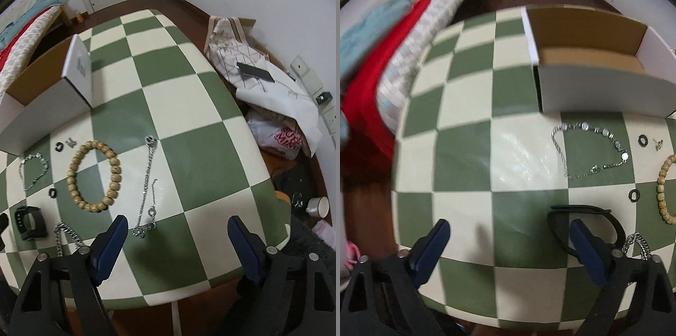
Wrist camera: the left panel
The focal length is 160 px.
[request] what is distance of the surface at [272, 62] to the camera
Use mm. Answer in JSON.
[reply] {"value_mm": 478}
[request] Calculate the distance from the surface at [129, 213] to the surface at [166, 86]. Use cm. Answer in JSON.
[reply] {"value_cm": 15.4}
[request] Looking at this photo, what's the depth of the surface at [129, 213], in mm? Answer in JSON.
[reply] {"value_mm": 154}
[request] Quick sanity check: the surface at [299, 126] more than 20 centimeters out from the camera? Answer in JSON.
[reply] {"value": true}
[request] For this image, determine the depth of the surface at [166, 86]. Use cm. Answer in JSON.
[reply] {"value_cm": 18.1}
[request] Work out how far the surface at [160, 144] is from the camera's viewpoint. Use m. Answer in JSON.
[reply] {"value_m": 0.166}
